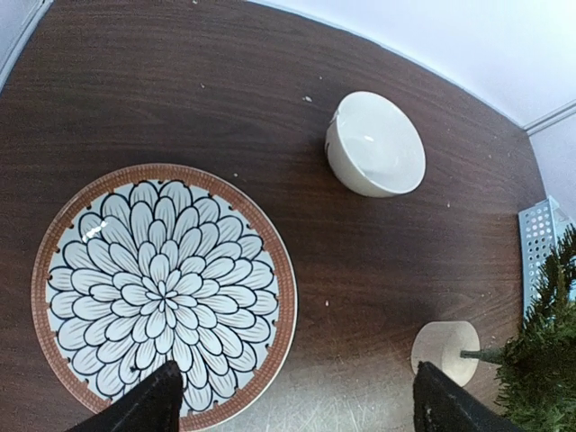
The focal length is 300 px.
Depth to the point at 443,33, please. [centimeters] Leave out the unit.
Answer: 44.6
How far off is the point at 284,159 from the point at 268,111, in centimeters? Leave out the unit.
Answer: 6.1
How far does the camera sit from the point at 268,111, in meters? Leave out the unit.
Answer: 0.319
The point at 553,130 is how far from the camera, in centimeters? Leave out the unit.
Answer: 64.8
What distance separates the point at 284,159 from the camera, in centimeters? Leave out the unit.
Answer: 31.1
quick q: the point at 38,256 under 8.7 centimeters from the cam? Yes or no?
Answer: No.
